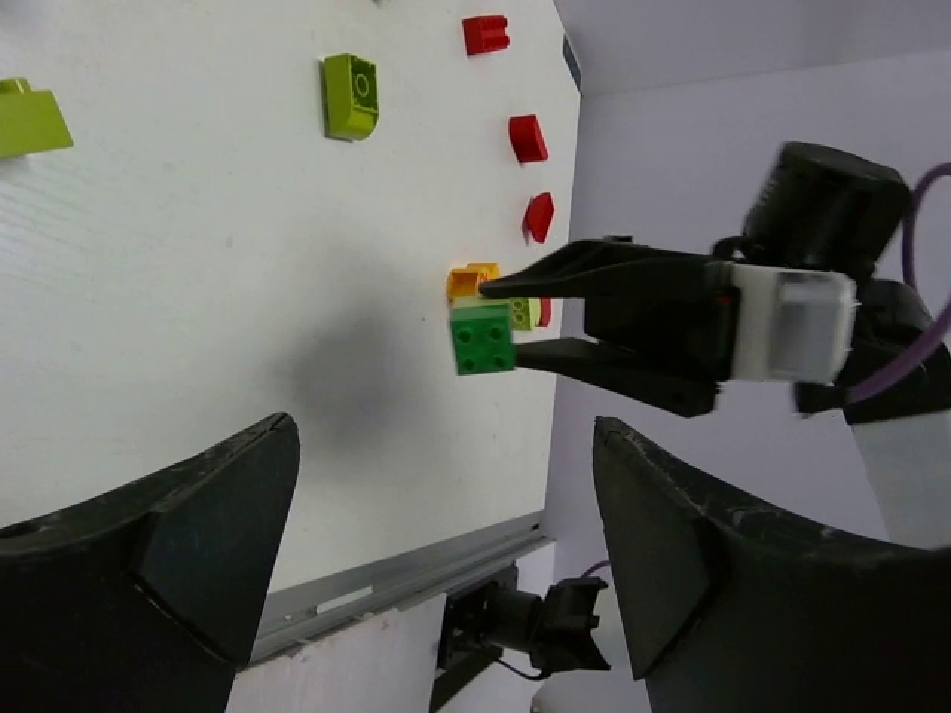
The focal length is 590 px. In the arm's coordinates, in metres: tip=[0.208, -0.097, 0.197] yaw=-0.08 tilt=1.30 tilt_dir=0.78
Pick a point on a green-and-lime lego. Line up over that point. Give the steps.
Green-and-lime lego: pixel (351, 100)
Going straight down, the gripper lands at: (11, 392)
Offset right in the picture ≈ 0.187 m
Offset up in the picture ≈ 0.168 m
Picture right, in the arm's axes = (cos(yaw), sin(yaw)) = (cos(-0.08), sin(-0.08)) = (0.997, -0.080)
Picture up, in the arm's axes = (-sin(yaw), cos(yaw)) = (0.080, 0.997)
Move = offset right × picture right + offset up × picture up = 0.187 × (0.997, -0.080) + 0.168 × (0.080, 0.997) = (0.200, 0.153) m
Goal = tip + move = (0.208, -0.097) + (0.200, 0.153) = (0.408, 0.056) m
Length of the move = √(0.200² + 0.153²) = 0.252 m
Lined up before the move (within 0.02 m)? 0.252 ≥ 0.02, so no
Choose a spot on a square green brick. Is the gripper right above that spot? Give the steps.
Square green brick: pixel (483, 348)
Going straight down, the gripper lands at: (11, 392)
Offset right in the picture ≈ 0.151 m
Offset up in the picture ≈ 0.013 m
Picture right, in the arm's axes = (cos(yaw), sin(yaw)) = (cos(-0.08), sin(-0.08)) = (0.997, -0.080)
Picture up, in the arm's axes = (-sin(yaw), cos(yaw)) = (0.080, 0.997)
Move = offset right × picture right + offset up × picture up = 0.151 × (0.997, -0.080) + 0.013 × (0.080, 0.997) = (0.152, 0.001) m
Goal = tip + move = (0.208, -0.097) + (0.152, 0.001) = (0.360, -0.096) m
Length of the move = √(0.152² + 0.001²) = 0.152 m
Lined up (within 0.02 m)? 0.152 ≥ 0.02, so no
